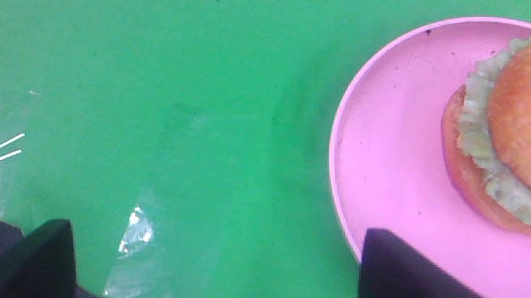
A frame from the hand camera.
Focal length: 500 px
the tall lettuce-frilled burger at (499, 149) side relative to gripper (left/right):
right
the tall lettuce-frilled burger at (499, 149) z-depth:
24.9 cm
